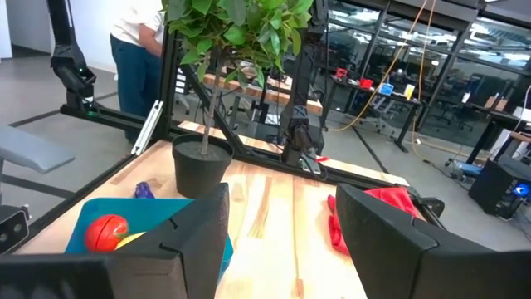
Prompt: Teleop check: in the wrist view, should I jog up or down to line up with the tupperware located at (84, 224), and how far, in mm?
Response: down by 156 mm

Prompt: how much further forward from the gripper tips to the tupperware located at (84, 224)
Measure in mm.
Response: 191 mm

Prompt: How far apart sideways are the gripper tips and the tupperware located at (84, 224), and in what direction, in mm?
Response: left by 239 mm

